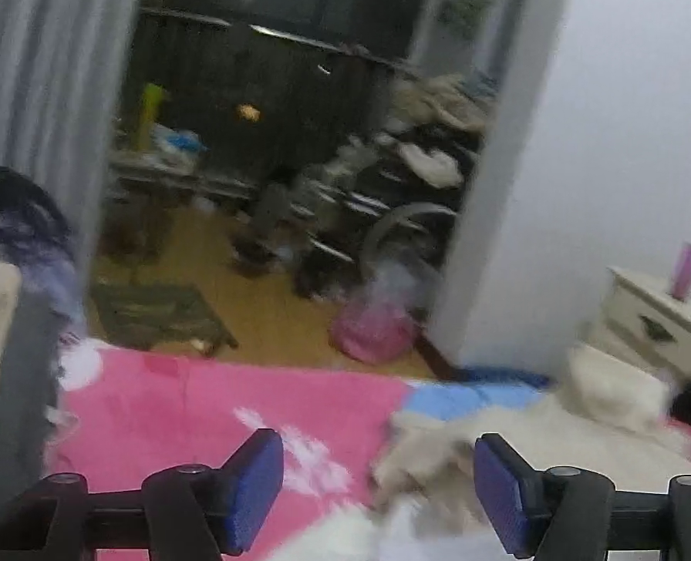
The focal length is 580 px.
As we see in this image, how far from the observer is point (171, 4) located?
2.640m

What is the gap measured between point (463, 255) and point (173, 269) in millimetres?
1108

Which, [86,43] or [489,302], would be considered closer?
[86,43]

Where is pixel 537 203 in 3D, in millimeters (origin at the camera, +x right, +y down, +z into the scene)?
(579, -237, 1663)

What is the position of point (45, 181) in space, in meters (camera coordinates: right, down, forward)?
(-0.729, -0.247, 1.249)

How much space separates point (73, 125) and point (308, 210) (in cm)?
107.1

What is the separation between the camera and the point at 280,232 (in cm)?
224.4

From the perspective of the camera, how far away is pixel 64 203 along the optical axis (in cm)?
129.6

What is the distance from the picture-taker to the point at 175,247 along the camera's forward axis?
7.814 ft

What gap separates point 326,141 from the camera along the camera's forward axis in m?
3.072

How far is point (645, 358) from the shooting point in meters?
1.423

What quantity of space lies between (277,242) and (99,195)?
3.239 ft

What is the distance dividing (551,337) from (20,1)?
1820 mm

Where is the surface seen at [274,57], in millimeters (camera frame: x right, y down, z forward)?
(-386, -1183, 2873)

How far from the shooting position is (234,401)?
0.614 m

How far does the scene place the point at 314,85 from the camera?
2.968 meters

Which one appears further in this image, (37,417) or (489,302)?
(489,302)

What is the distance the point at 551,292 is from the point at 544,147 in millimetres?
465

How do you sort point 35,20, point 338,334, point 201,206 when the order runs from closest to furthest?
point 35,20, point 338,334, point 201,206

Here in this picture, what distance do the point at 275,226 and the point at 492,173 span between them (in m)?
0.868

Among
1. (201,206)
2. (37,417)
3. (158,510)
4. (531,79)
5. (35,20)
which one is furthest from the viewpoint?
(201,206)

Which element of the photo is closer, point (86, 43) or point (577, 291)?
point (86, 43)

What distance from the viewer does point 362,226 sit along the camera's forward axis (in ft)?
6.938
